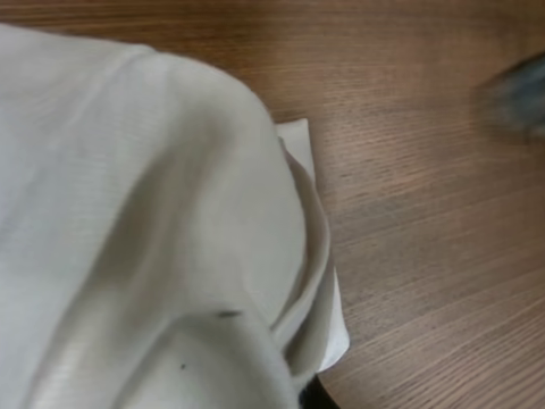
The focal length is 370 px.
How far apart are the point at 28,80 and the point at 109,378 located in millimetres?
124

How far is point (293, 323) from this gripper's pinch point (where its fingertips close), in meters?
0.10

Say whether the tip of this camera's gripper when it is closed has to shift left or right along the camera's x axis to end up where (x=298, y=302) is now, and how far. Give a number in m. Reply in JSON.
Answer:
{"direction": "right", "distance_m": 0.019}

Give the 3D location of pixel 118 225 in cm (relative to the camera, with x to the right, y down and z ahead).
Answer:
(-6.5, 0.9, 15.2)

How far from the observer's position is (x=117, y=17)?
0.16m

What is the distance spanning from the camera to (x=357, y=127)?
0.22 meters

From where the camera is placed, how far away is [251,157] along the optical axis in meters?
0.18

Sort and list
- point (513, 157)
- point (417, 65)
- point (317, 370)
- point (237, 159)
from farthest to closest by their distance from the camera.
point (513, 157) → point (417, 65) → point (317, 370) → point (237, 159)

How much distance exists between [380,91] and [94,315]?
200 millimetres

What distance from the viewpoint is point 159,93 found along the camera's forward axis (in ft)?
0.53

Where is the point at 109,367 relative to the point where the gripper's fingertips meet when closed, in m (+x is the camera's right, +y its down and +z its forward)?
(-0.061, 0.033, 0.052)

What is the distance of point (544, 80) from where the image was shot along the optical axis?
0.398 ft

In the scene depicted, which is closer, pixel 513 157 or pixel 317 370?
pixel 317 370

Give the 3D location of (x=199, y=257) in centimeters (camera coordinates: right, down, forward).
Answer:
(-3.3, 2.3, 16.1)

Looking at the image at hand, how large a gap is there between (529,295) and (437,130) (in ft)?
0.54

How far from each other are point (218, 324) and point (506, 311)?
0.25 metres

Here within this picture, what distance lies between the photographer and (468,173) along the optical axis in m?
0.27

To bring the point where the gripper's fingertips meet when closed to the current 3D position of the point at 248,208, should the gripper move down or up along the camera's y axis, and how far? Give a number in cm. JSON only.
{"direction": "up", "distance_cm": 3.2}

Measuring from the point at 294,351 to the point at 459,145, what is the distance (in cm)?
18.5

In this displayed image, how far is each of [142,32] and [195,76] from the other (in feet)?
0.10

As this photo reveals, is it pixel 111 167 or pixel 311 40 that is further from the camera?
pixel 311 40

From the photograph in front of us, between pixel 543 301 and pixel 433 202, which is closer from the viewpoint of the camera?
pixel 433 202

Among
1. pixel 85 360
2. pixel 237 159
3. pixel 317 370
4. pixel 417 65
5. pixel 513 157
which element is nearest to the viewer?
pixel 85 360

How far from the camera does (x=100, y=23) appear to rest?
15.5 cm

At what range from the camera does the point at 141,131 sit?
0.515 feet

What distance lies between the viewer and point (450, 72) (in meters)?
0.26

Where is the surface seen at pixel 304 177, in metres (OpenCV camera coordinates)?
(0.017, -0.015, 0.202)
